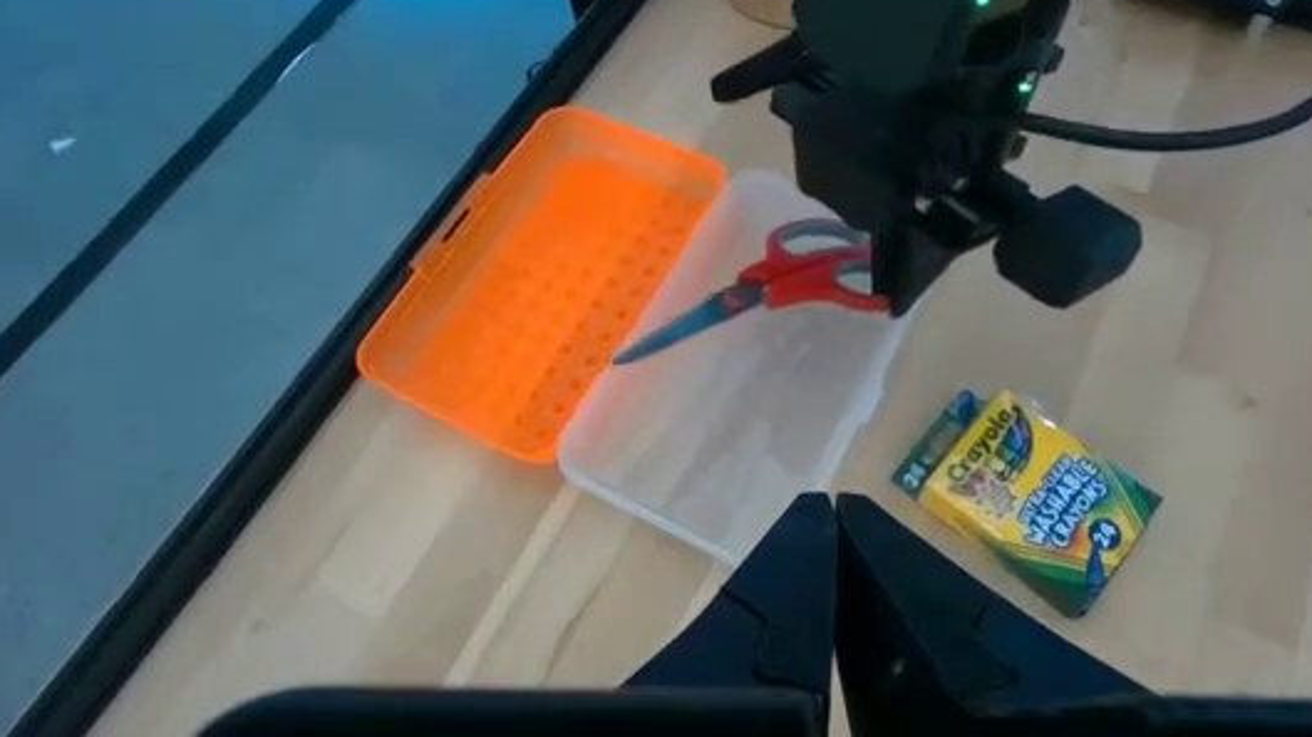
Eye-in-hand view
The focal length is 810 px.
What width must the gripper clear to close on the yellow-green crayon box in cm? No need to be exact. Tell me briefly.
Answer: It measures about 7 centimetres.
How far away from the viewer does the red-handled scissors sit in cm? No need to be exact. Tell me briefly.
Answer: Roughly 42 centimetres from the viewpoint.
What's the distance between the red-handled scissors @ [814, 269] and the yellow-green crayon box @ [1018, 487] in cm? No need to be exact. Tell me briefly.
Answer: 15 centimetres or so.
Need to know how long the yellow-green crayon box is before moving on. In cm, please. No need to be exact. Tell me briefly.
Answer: It comes to about 12 centimetres.
